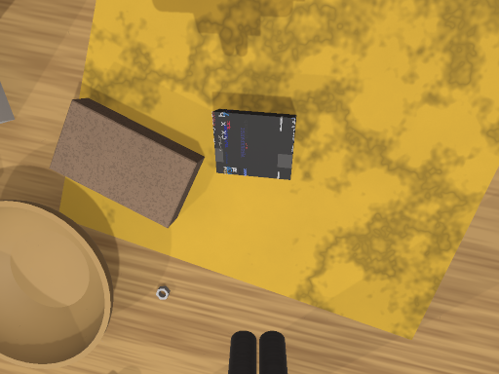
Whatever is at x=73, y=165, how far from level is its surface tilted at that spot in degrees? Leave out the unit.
0
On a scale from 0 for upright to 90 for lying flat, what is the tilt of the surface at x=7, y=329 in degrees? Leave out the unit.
40
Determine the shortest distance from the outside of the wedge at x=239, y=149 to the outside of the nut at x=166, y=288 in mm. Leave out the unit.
108
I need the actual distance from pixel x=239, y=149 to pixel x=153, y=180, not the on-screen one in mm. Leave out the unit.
65
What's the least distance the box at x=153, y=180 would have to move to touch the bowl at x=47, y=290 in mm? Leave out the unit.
26
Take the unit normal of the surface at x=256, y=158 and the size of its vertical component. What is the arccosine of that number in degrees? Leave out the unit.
26
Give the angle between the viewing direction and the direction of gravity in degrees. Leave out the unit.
17
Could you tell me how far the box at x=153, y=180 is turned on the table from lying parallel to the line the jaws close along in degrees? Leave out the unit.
26
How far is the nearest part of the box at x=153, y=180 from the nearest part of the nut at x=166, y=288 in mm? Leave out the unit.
62
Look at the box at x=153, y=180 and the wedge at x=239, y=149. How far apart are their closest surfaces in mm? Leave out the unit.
9
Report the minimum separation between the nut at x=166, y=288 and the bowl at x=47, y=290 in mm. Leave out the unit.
34
